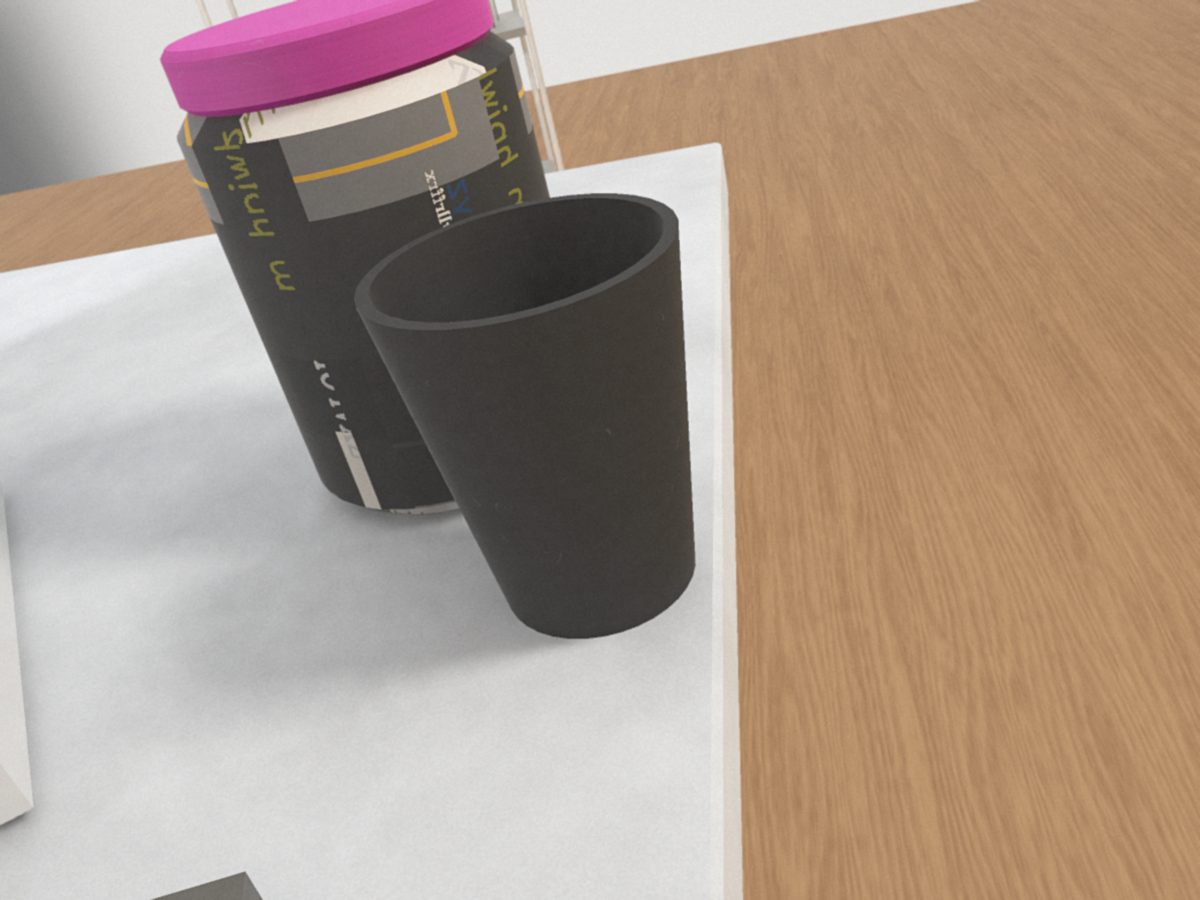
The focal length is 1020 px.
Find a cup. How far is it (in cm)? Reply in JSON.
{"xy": [553, 398], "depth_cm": 18.7}
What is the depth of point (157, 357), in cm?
43.8
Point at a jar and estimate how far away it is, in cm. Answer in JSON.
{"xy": [344, 186], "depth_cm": 23.1}
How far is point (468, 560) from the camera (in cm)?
26.2
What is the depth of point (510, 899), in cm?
17.5
